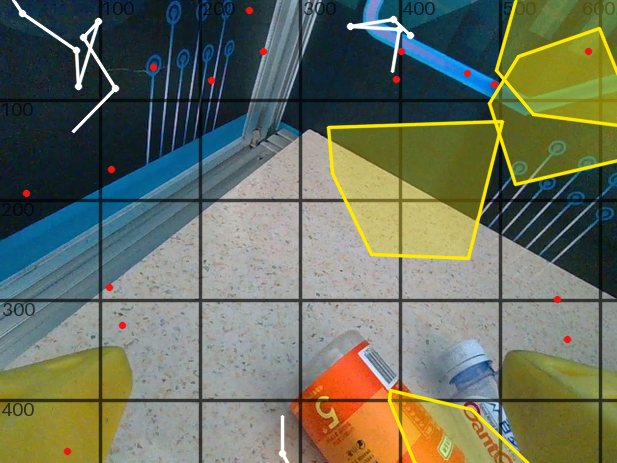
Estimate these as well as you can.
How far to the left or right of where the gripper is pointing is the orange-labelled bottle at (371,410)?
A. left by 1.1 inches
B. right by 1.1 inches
B
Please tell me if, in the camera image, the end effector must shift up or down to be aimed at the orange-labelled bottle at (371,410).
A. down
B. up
A
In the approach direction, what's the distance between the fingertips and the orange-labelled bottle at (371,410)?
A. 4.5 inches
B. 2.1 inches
B
